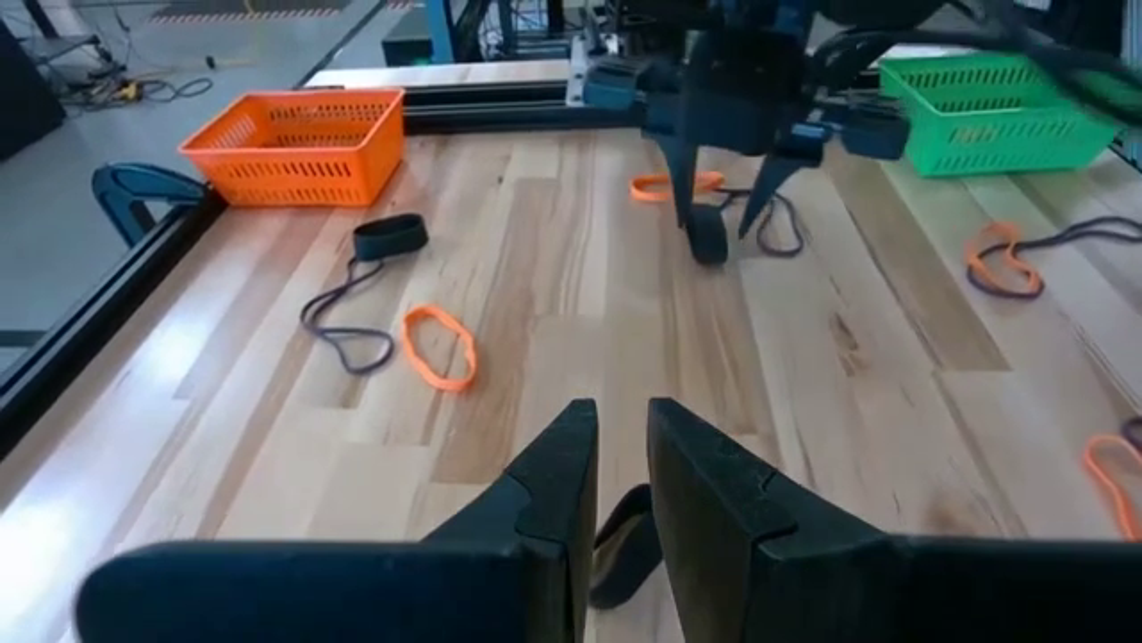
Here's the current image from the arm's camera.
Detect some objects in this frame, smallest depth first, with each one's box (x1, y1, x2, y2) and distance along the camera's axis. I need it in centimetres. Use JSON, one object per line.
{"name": "dark purple cord loop", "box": [300, 259, 394, 375], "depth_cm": 37.8}
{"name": "orange rubber band", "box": [964, 221, 1042, 295], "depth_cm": 38.8}
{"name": "green plastic basket", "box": [880, 54, 1121, 177], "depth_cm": 39.9}
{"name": "orange plastic basket", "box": [180, 89, 405, 205], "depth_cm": 53.9}

